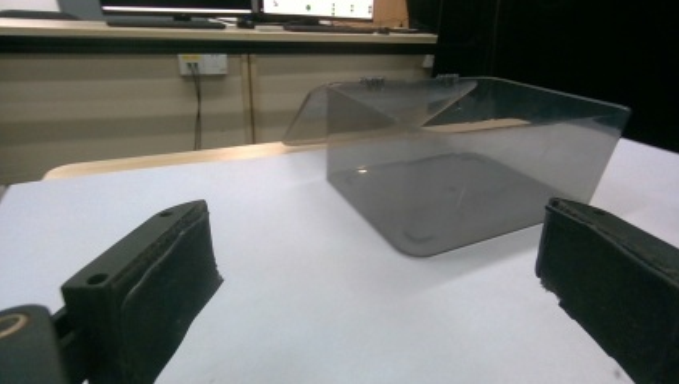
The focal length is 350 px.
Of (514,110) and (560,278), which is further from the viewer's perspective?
(514,110)

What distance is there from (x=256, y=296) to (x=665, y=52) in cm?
135.6

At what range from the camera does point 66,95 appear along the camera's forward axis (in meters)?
1.160

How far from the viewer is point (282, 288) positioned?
227 millimetres

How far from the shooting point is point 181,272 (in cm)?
7.5

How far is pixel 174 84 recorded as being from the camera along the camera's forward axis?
4.234ft

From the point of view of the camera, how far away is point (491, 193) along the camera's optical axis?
0.260 metres

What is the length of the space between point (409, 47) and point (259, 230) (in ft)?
3.945

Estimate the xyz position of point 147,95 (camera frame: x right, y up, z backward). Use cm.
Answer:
(-70.2, 35.3, -126.9)

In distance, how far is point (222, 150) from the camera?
1.599ft

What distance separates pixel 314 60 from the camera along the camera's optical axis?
59.94 inches

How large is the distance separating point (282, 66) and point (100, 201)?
128.0cm

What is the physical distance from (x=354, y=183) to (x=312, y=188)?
0.185 ft

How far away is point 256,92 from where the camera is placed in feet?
4.820

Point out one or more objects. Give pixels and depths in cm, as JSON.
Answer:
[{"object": "box", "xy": [473, 167], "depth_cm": 23.8}]

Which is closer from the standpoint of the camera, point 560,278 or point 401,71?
point 560,278

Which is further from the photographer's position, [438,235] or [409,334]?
[438,235]

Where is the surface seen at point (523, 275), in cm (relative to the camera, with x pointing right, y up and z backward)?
(13.3, -6.0, -25.0)
